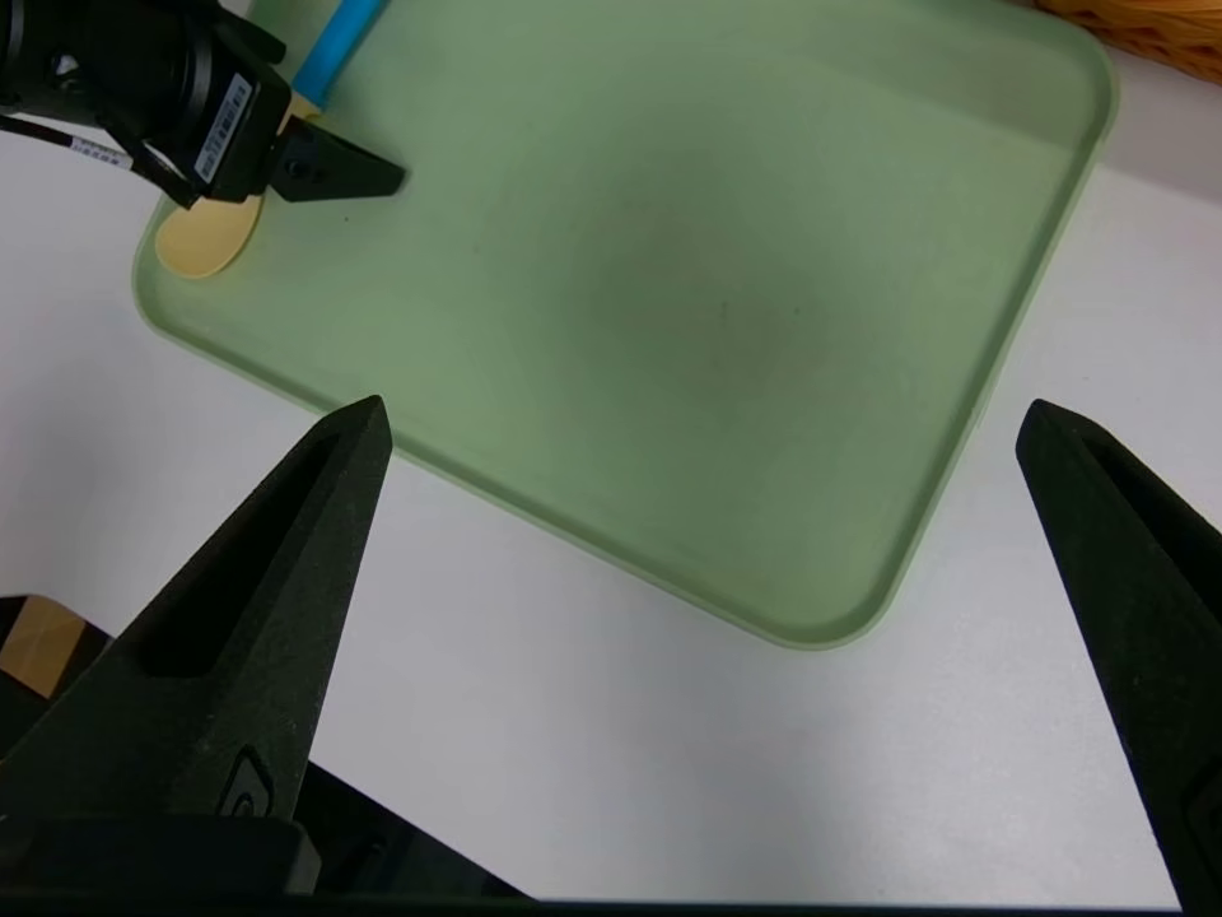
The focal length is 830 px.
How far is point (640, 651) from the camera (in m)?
0.34
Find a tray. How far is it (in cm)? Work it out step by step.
Location: (671, 303)
Opposite edges: (350, 66), (995, 367)
Apparent size = sqrt((995 - 350)^2 + (367 - 66)^2) = 712 px
Real size ≈ 32.2 cm
Depth = focal length * real size / apparent size = 830 * 32.2 / 712 = 37.5 cm
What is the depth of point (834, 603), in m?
0.33
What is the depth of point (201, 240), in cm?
39.3
